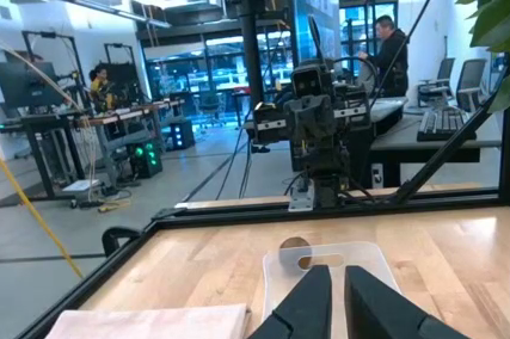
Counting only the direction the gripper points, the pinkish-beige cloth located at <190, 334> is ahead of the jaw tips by 26.7cm.
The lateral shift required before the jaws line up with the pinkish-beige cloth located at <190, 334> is 13.9cm left.
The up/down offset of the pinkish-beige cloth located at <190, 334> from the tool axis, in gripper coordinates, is 21.6cm down.
